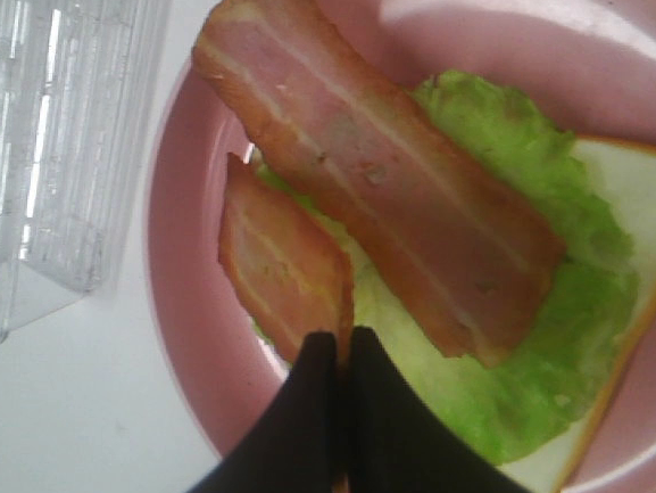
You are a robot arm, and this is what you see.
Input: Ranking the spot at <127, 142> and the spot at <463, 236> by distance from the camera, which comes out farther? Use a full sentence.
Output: Between the spot at <127, 142> and the spot at <463, 236>, the one lying at greater depth is the spot at <127, 142>.
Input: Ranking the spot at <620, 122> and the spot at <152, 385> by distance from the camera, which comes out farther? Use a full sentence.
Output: Between the spot at <620, 122> and the spot at <152, 385>, the one lying at greater depth is the spot at <152, 385>.
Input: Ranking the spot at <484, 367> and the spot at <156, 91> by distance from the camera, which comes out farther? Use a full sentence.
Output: Between the spot at <484, 367> and the spot at <156, 91>, the one lying at greater depth is the spot at <156, 91>.
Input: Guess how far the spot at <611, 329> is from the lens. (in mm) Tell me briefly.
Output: The scene depth at the spot at <611, 329> is 139mm.
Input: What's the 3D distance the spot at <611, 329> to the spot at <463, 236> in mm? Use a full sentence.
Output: The estimated distance from the spot at <463, 236> to the spot at <611, 329> is 42mm.
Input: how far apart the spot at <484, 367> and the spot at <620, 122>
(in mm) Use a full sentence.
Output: Between the spot at <484, 367> and the spot at <620, 122>, the distance is 77mm.
